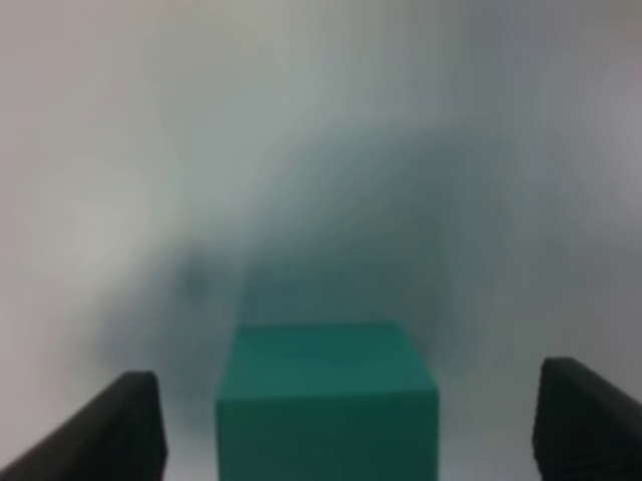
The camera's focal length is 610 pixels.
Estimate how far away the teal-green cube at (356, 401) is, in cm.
10.5
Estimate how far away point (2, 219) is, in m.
0.135
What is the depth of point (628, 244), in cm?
14.6
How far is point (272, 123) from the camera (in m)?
0.136
